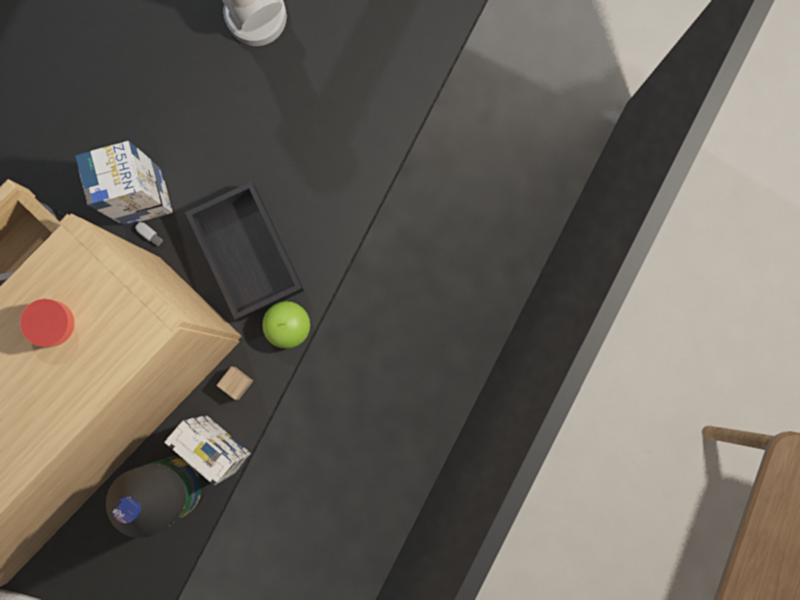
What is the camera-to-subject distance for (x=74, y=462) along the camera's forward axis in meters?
1.340

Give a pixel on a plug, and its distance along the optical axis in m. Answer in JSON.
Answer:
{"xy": [148, 233], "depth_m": 1.683}

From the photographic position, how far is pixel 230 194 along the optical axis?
164.6cm

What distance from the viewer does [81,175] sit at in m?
1.495

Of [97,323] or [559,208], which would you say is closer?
[97,323]

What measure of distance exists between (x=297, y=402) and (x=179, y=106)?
808 mm

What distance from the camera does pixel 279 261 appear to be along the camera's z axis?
1.689m

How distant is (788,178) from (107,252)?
1.612 metres

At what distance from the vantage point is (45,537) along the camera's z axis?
1622 millimetres

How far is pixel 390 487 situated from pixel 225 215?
841 mm

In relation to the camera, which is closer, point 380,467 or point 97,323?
point 97,323

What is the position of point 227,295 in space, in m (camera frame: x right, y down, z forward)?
(-0.251, -0.007, 1.636)

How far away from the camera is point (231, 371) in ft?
5.402

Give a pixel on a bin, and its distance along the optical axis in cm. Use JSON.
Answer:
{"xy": [244, 251], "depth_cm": 169.0}

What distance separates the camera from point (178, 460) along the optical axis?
5.288ft

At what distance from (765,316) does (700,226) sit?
230mm

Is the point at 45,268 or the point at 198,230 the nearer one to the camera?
the point at 45,268

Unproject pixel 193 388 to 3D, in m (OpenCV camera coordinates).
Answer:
(-0.308, 0.132, 1.672)

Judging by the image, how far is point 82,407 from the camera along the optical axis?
4.014 feet
